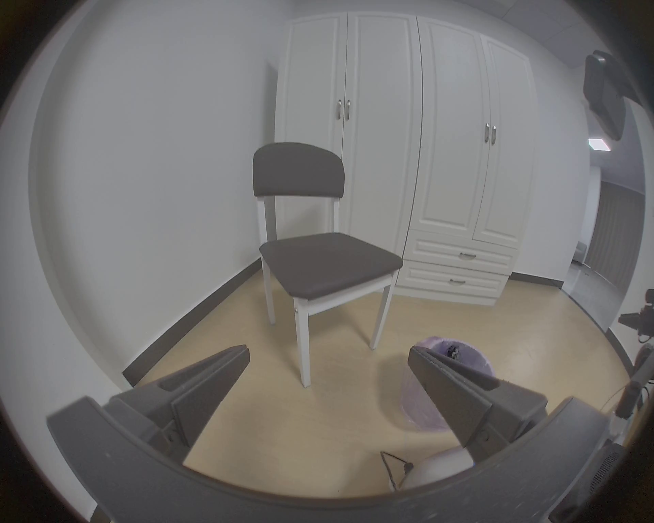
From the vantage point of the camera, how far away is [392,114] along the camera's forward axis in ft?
2.264

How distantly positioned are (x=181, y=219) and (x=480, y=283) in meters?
1.690

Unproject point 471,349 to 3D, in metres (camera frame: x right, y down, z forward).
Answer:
(0.463, 0.277, 0.423)

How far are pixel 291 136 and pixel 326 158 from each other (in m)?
0.386

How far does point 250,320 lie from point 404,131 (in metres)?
1.238

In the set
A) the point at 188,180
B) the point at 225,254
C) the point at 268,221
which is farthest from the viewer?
the point at 268,221

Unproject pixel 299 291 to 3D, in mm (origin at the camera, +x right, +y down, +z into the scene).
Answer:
(-57, 63, 366)

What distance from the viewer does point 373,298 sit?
1.074 m

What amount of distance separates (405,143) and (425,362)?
992 millimetres

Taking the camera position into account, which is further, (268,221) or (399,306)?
(268,221)

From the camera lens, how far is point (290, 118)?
31.56 inches

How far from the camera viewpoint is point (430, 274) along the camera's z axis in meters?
0.990

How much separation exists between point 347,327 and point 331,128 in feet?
3.381

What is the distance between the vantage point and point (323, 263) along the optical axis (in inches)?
18.92

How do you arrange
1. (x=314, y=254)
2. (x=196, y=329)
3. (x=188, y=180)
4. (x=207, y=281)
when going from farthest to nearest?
1. (x=207, y=281)
2. (x=196, y=329)
3. (x=188, y=180)
4. (x=314, y=254)

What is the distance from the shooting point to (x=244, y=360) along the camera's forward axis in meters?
0.087

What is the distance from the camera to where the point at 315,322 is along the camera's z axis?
2.839ft

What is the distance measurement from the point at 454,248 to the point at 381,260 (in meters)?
0.685

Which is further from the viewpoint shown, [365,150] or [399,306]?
[399,306]

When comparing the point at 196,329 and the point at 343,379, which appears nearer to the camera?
the point at 343,379

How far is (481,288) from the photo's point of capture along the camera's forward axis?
0.924 metres

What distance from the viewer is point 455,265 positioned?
91.4 centimetres

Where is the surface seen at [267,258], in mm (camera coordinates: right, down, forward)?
(-180, -12, 523)
